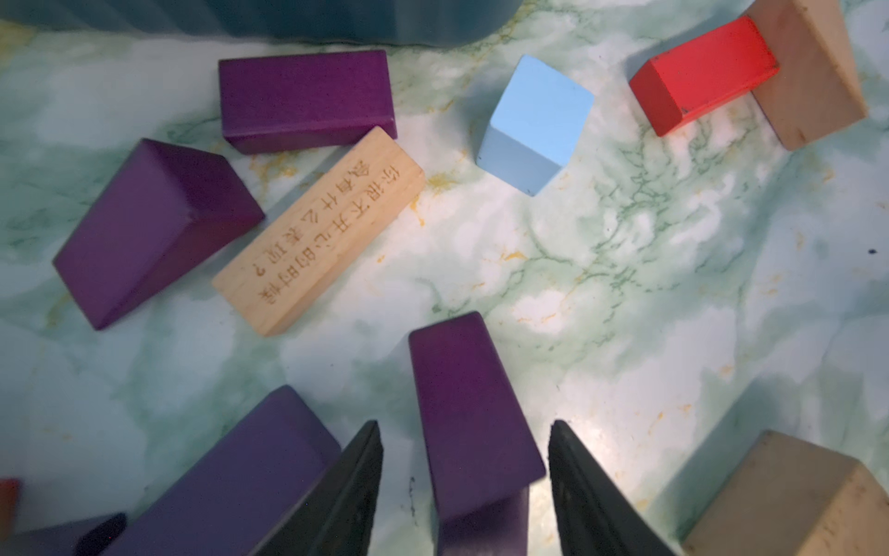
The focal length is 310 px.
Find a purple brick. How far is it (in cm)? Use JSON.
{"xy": [303, 101], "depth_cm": 11.4}
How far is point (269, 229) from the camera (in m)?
0.106
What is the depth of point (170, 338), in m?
0.109
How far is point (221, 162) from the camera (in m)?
0.114
